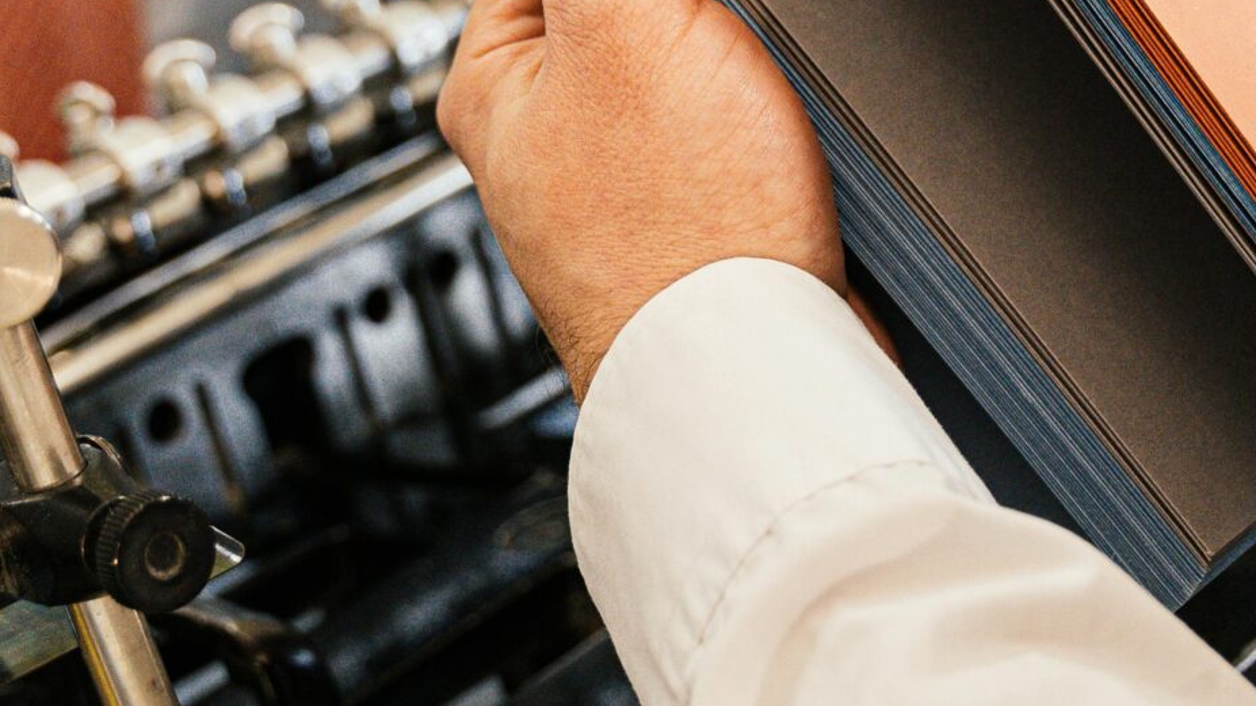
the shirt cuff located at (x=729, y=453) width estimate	8.1 cm
